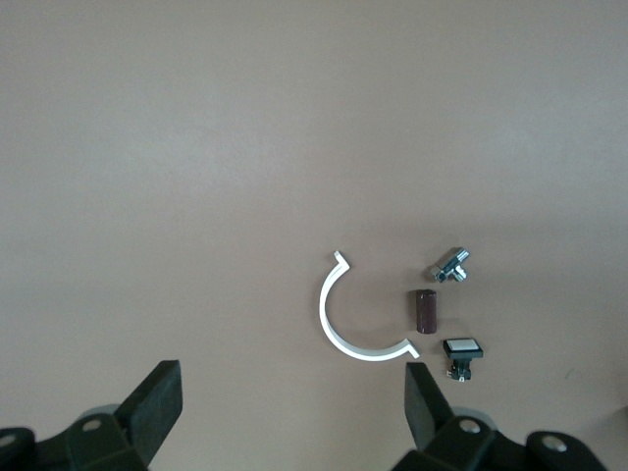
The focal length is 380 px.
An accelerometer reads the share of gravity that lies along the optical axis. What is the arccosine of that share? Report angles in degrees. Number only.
8
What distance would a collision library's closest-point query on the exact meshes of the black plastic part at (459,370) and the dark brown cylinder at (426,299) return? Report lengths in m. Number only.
0.03
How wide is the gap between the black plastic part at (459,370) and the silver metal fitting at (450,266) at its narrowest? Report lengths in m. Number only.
0.08
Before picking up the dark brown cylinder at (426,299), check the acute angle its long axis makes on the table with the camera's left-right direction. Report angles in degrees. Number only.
88
